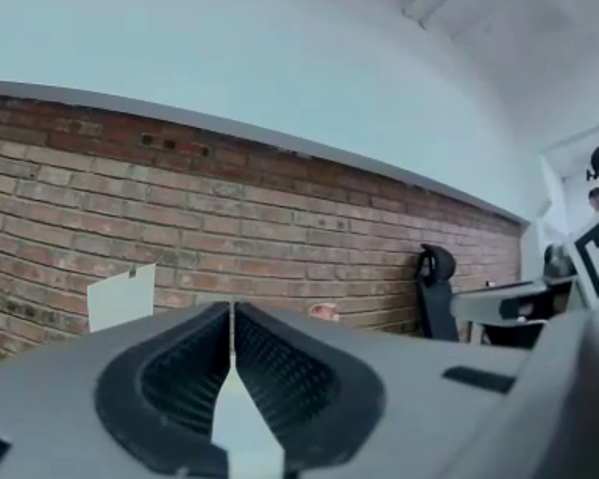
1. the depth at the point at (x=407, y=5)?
46.8in.
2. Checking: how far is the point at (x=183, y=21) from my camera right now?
19.0in.
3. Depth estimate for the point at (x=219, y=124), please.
22.9in.
